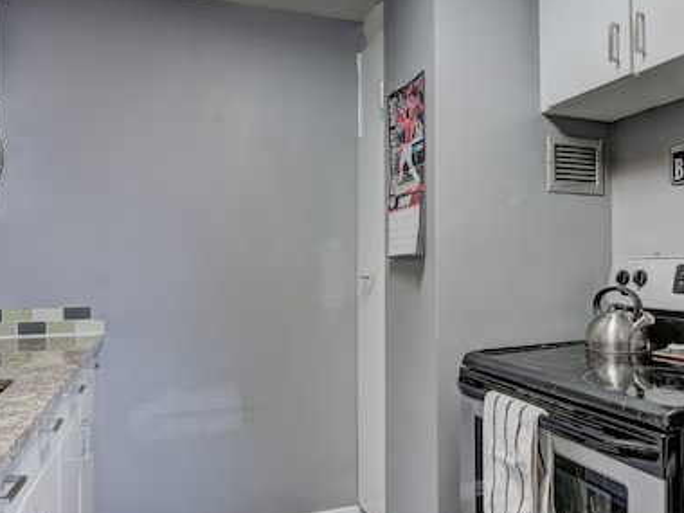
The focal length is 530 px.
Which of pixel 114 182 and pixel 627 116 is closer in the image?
pixel 627 116

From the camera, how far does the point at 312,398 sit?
98.8 inches

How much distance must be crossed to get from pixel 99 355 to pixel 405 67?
5.58 feet

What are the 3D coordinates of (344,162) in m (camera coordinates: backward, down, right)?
(-2.56, -0.45, 0.02)

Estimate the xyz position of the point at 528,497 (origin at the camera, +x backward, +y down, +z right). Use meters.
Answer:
(-1.26, 0.58, 0.45)

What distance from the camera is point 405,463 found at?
203 centimetres

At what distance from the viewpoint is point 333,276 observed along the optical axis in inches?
100

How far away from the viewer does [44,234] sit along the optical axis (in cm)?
223

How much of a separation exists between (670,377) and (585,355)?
1.05 ft

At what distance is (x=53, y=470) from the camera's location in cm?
138

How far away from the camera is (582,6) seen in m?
1.66

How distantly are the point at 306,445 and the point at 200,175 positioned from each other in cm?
133

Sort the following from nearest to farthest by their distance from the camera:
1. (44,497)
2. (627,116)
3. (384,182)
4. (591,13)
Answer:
(44,497), (591,13), (627,116), (384,182)

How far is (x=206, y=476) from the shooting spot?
7.76 feet

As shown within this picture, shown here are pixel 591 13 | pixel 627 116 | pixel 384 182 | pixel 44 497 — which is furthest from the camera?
pixel 384 182

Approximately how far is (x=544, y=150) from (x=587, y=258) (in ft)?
1.44

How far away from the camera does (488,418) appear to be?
1450 mm

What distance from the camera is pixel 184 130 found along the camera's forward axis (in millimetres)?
2375

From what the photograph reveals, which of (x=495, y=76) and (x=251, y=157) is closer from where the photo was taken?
(x=495, y=76)

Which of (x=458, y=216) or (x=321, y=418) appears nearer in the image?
(x=458, y=216)

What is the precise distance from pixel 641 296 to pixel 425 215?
0.79 metres

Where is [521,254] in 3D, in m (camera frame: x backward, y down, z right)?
(-1.87, -0.01, 0.64)

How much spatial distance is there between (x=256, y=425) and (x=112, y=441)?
0.59 metres
